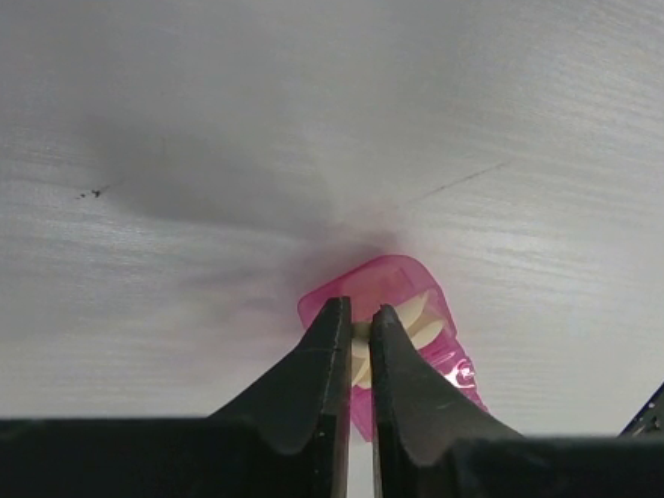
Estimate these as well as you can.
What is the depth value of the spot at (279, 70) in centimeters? 12.9 cm
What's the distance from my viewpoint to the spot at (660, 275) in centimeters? 22.6 cm
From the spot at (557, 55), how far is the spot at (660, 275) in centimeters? 12.1 cm
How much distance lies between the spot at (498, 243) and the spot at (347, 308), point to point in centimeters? 6.6 cm
